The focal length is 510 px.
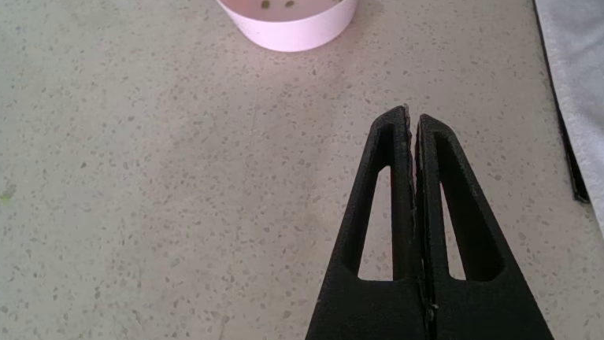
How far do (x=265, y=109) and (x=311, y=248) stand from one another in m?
0.11

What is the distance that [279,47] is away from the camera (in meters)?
0.38

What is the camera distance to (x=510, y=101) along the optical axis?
34.5cm

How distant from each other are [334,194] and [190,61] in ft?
0.51

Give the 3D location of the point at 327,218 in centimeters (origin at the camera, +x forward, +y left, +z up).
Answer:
(31.7, -1.6, -2.9)

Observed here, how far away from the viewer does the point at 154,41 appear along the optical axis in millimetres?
405

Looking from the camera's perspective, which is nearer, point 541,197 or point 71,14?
point 541,197

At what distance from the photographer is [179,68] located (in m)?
0.39

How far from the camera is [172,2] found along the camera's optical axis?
0.42 m

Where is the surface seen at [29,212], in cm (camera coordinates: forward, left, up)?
(34.4, 17.0, -2.7)

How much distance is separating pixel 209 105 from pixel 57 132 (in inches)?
4.11

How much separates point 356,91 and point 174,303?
181 millimetres

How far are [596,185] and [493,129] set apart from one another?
0.239ft

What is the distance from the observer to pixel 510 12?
0.39m

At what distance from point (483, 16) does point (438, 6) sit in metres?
0.04

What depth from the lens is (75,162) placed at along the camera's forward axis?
14.12 inches

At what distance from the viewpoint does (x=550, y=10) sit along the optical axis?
14.59 inches

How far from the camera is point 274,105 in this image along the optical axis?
36.4 cm

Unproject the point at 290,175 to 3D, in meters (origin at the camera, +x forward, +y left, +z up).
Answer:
(0.334, 0.006, -0.003)
